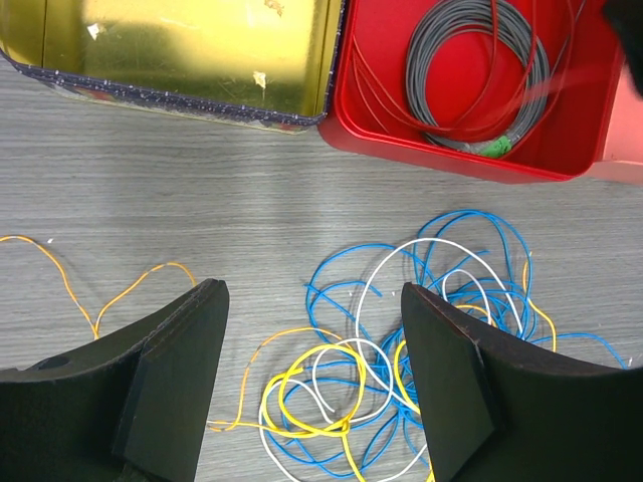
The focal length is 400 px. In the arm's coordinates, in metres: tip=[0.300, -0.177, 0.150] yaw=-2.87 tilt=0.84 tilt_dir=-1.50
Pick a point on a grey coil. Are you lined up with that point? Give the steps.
Grey coil: at (449, 19)
Where the gripper would land if lowered vertically: (273, 258)
Gap right in the image ≈ 0.126 m
Gap up in the image ≈ 0.172 m
Image right, in the arm's axes = (cos(yaw), sin(yaw)) = (cos(-2.87), sin(-2.87)) = (-0.963, -0.268)
Image up, in the arm's axes = (-sin(yaw), cos(yaw)) = (0.268, -0.963)
Move = gap right × image right + gap up × image up = 0.126 × (-0.963, -0.268) + 0.172 × (0.268, -0.963) = (-0.075, -0.199) m
New position = tip + move = (0.300, -0.177) + (-0.075, -0.199) = (0.225, -0.376) m
Distance to move = √((-0.075)² + (-0.199)²) = 0.213 m
Lined up (within 0.02 m)? 0.213 ≥ 0.02, so no
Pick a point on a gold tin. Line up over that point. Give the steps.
Gold tin: at (257, 54)
Where the gripper would land if lowered vertically: (273, 258)
Gap right in the image ≈ -0.011 m
Gap up in the image ≈ 0.135 m
Image right, in the arm's axes = (cos(yaw), sin(yaw)) = (cos(-2.87), sin(-2.87)) = (-0.963, -0.268)
Image up, in the arm's axes = (-sin(yaw), cos(yaw)) = (0.268, -0.963)
Move = gap right × image right + gap up × image up = -0.011 × (-0.963, -0.268) + 0.135 × (0.268, -0.963) = (0.047, -0.127) m
New position = tip + move = (0.300, -0.177) + (0.047, -0.127) = (0.347, -0.304) m
Distance to move = √(0.047² + (-0.127)²) = 0.135 m
Already lined up (within 0.02 m)? 0.135 ≥ 0.02, so no
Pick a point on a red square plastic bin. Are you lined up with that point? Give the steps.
Red square plastic bin: at (566, 145)
Where the gripper would land if lowered vertically: (273, 258)
Gap right in the image ≈ 0.211 m
Gap up in the image ≈ 0.082 m
Image right, in the arm's axes = (cos(yaw), sin(yaw)) = (cos(-2.87), sin(-2.87)) = (-0.963, -0.268)
Image up, in the arm's axes = (-sin(yaw), cos(yaw)) = (0.268, -0.963)
Move = gap right × image right + gap up × image up = 0.211 × (-0.963, -0.268) + 0.082 × (0.268, -0.963) = (-0.181, -0.136) m
New position = tip + move = (0.300, -0.177) + (-0.181, -0.136) = (0.119, -0.313) m
Distance to move = √((-0.181)² + (-0.136)²) = 0.226 m
Lined up (within 0.02 m)? 0.226 ≥ 0.02, so no
